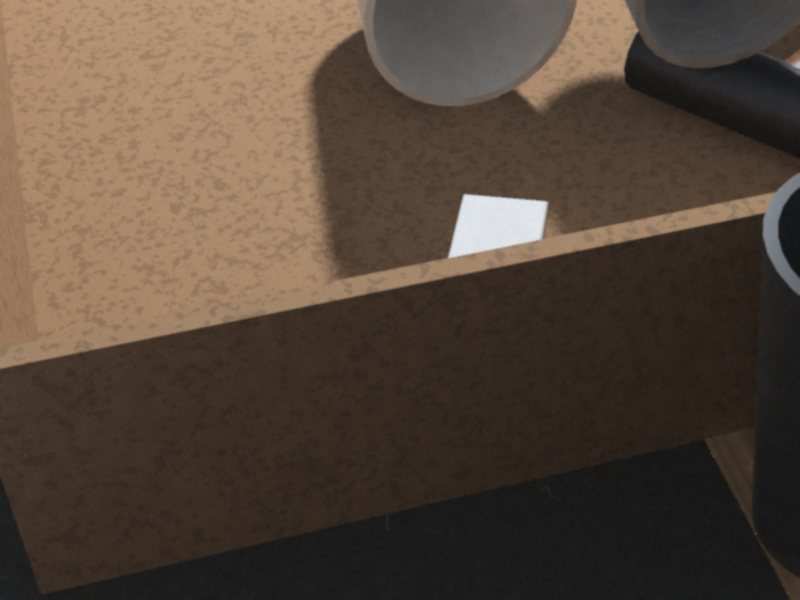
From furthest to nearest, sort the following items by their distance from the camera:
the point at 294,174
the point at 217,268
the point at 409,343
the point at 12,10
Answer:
1. the point at 12,10
2. the point at 294,174
3. the point at 217,268
4. the point at 409,343

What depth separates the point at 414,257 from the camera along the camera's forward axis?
0.418 meters

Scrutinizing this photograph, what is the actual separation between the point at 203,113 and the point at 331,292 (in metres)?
0.200

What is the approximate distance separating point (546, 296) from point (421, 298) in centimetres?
3.0

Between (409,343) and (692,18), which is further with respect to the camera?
(692,18)

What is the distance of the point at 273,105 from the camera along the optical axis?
18.98 inches

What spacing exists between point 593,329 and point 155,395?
103 millimetres

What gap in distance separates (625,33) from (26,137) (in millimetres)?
221

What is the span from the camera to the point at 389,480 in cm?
33.9

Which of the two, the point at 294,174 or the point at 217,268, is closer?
the point at 217,268

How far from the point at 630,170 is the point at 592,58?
0.069 meters

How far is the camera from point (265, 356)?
301mm

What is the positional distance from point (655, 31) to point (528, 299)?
0.162 m

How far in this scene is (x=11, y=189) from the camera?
40.9 centimetres

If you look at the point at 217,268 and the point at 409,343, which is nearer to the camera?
the point at 409,343

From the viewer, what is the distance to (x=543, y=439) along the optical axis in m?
0.345

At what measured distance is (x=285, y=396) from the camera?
0.311 metres

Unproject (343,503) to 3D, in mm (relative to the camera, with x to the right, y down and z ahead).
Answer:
(-14, 51, 340)

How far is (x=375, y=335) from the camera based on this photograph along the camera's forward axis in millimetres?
306

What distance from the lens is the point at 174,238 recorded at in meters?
0.428

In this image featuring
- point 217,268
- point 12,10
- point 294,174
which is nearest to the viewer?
point 217,268

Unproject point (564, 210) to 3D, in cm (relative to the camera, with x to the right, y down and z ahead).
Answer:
(5.2, -2.8, 43.3)

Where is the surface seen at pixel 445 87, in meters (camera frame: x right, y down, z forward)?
(0.016, -0.074, 0.478)
